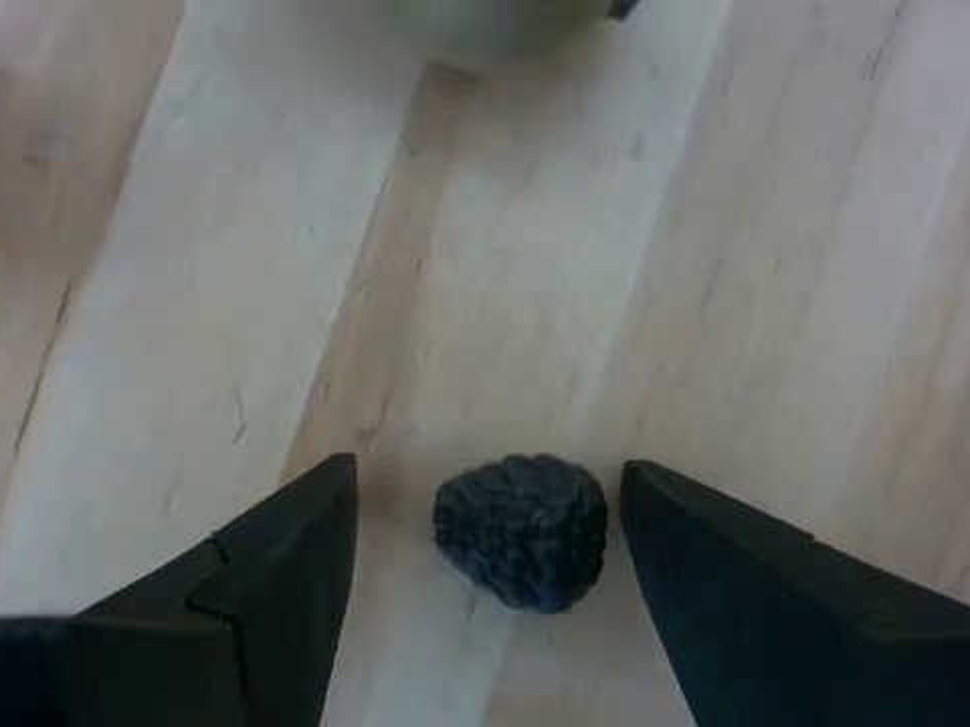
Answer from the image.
I need the width of the small dark berry.
Answer: About 1.0 inches
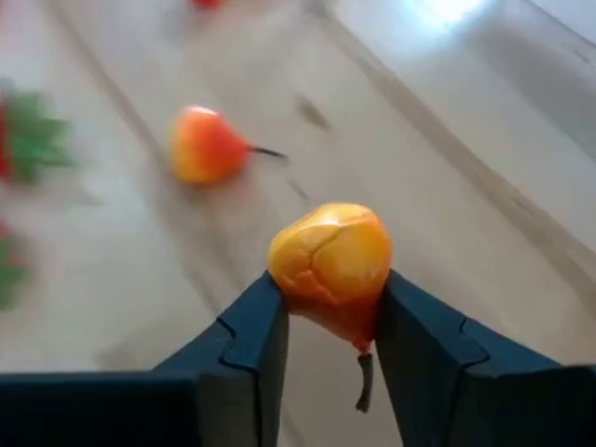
I need the width of the small orange-yellow fruit.
Answer: About 1.1 inches
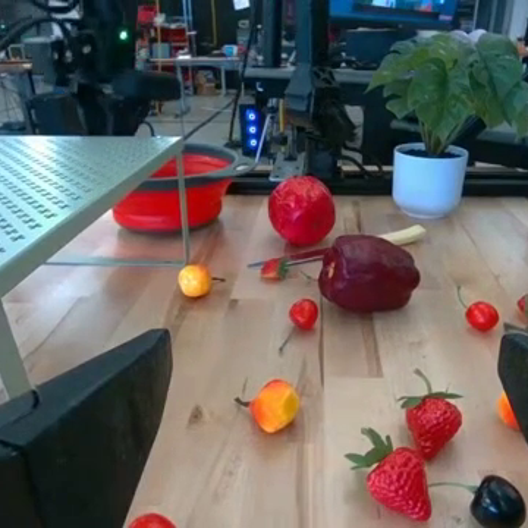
I need the width of the dark maroon fruit.
Answer: About 3.5 inches
